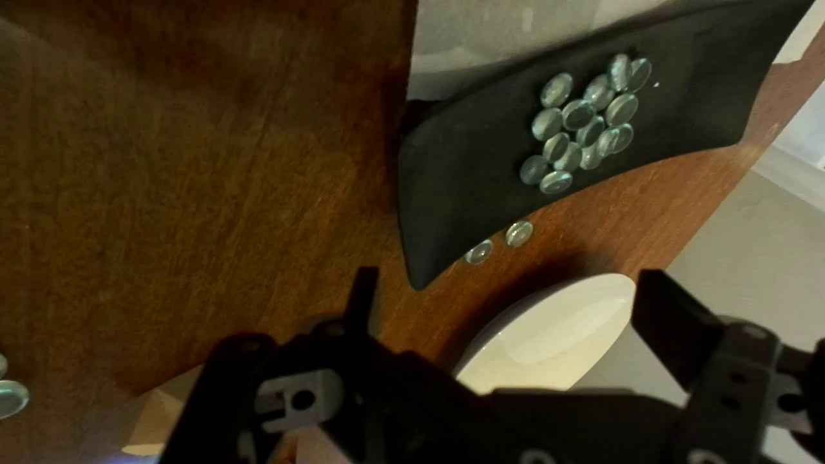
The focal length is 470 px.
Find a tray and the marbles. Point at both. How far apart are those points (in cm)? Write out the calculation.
Tray: pixel (474, 170), depth: about 24.1 cm
Marbles: pixel (579, 114), depth: about 25.1 cm
Offset across the image: about 6.5 cm
Depth offset = 25.1 - 24.1 = 1.0 cm
Distance = sqrt(offset across the image^2 + depth offset^2) = sqrt(6.5^2 + 1.0^2) = 6.6 cm
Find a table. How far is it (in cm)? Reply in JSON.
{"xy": [193, 167], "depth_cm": 18.4}
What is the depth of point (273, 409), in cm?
11.1
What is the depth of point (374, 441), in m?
0.097
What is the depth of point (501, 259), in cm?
33.2
